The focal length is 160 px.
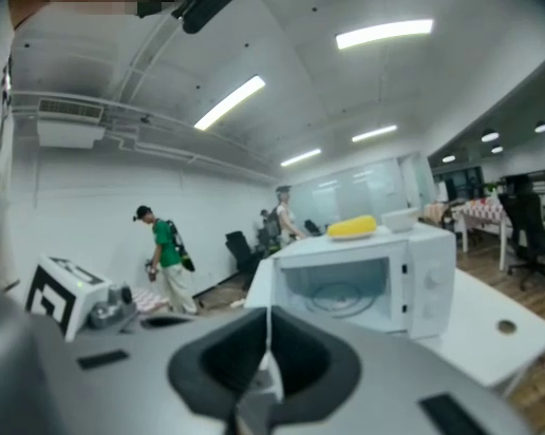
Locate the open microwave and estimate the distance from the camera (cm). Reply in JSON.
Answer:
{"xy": [371, 271], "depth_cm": 50.2}

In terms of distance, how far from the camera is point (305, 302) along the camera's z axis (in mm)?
517

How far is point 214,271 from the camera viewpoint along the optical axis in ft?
11.02

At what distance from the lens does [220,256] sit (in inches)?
141.70

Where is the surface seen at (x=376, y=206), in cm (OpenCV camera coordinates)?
(328.1, -39.0, 456.0)

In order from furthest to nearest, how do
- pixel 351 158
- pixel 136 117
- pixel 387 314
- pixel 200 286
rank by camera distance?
pixel 351 158 → pixel 200 286 → pixel 136 117 → pixel 387 314

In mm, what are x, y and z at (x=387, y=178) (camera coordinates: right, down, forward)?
(3585, -1257, 4381)

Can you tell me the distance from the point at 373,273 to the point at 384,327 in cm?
22.5

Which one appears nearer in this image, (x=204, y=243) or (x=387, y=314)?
(x=387, y=314)

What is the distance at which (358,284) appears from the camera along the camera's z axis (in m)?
0.53

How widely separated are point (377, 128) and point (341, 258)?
5674mm

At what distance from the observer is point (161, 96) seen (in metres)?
2.10

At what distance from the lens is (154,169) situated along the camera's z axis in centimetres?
268.4

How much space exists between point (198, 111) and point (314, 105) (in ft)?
8.91

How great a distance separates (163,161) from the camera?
112.87 inches

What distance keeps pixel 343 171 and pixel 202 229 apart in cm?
466.5

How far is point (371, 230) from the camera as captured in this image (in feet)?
1.27
